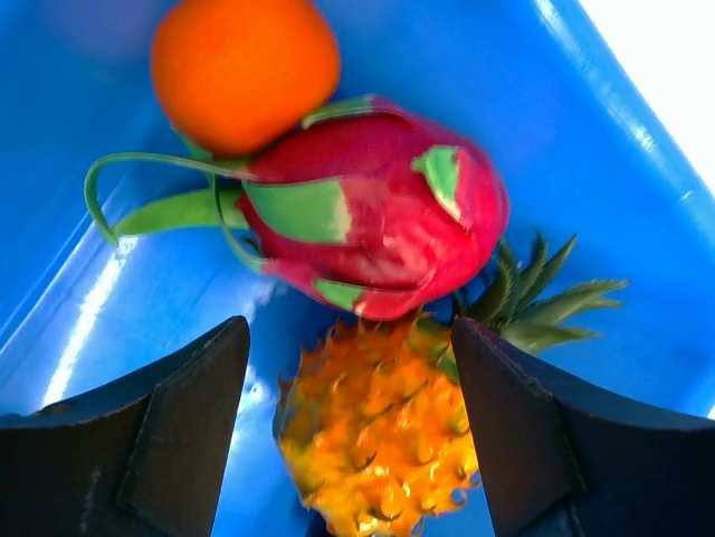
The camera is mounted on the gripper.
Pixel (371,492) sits 0.17 meters from the camera.
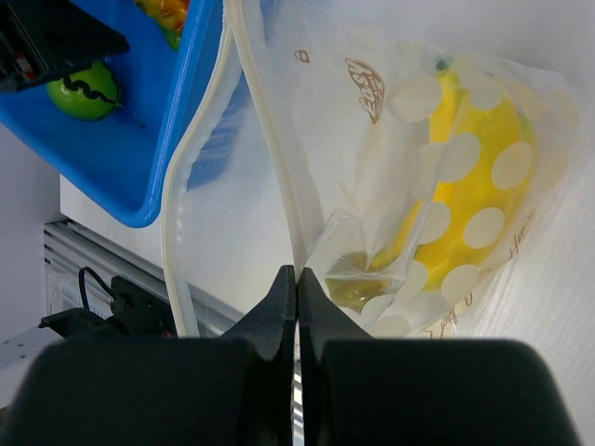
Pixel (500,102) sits 0.22 meters from the camera.
